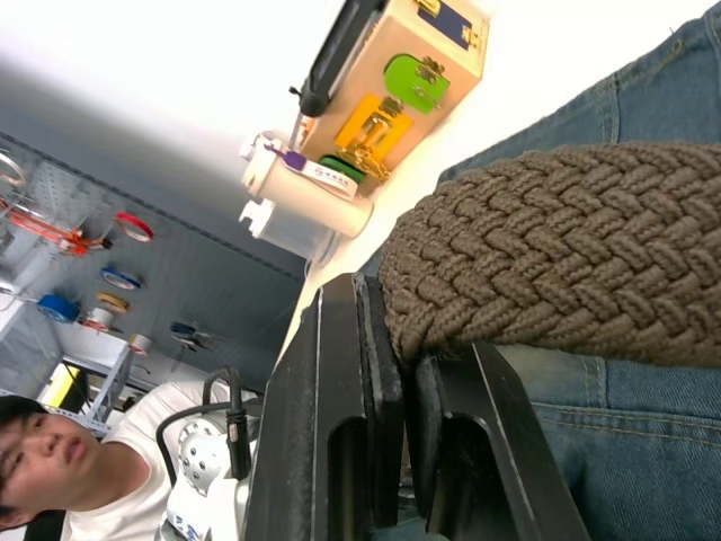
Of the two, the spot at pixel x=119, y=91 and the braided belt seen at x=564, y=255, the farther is the spot at pixel x=119, y=91.
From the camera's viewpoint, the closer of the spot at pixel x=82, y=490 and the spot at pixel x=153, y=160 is the spot at pixel x=82, y=490.
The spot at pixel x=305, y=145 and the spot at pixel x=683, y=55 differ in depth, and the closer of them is the spot at pixel x=683, y=55.
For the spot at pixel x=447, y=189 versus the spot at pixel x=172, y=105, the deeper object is the spot at pixel x=172, y=105.
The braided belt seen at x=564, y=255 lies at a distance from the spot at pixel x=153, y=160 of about one hundred four centimetres.
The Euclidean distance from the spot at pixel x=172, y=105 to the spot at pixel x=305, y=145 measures thirty-five centimetres.
